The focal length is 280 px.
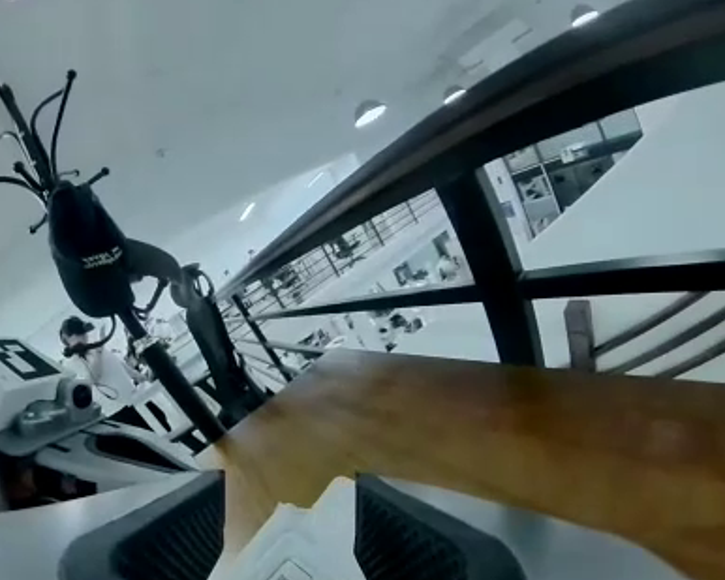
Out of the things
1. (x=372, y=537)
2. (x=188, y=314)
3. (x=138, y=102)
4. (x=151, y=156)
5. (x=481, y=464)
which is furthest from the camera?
(x=151, y=156)

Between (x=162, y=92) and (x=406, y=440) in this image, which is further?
(x=162, y=92)

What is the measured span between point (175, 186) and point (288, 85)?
7.165 ft

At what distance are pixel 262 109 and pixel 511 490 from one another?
15.368 feet

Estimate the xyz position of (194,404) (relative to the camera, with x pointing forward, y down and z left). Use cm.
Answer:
(47.3, 22.8, 33.2)

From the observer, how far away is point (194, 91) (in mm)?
2835

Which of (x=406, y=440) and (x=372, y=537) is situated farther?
(x=406, y=440)

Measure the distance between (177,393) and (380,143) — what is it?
6.234 m

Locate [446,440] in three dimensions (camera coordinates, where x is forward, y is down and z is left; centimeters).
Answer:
(26.5, 14.5, -8.9)

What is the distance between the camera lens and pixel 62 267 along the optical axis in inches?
12.23

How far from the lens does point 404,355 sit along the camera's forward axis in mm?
462

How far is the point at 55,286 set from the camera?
2494mm

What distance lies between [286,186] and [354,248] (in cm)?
166.2

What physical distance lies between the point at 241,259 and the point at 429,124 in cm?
470.2

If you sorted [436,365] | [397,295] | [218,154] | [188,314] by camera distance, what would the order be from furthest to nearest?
[218,154]
[188,314]
[397,295]
[436,365]

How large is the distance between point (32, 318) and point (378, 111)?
18.976ft

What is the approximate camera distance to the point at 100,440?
12.2 cm

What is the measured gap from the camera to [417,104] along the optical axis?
5660 millimetres

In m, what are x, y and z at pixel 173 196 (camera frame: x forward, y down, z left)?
(3.323, -1.397, 2.483)

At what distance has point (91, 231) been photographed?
0.355m

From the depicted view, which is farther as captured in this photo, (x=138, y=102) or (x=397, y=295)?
(x=138, y=102)

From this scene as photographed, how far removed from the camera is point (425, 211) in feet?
20.232

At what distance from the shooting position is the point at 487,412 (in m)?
0.276
